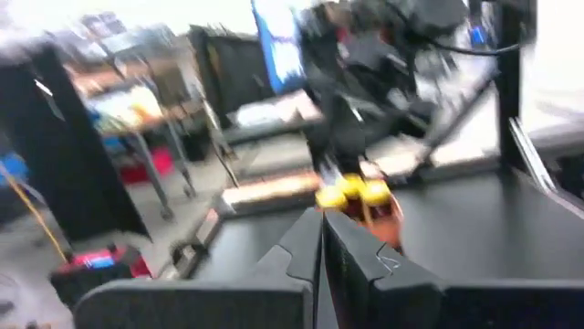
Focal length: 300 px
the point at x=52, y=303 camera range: 7 feet
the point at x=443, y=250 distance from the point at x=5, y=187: 15 feet
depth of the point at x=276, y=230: 2 feet
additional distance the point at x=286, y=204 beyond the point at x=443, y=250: 1 foot
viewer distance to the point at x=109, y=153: 8 feet
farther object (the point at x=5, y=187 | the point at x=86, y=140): the point at x=5, y=187
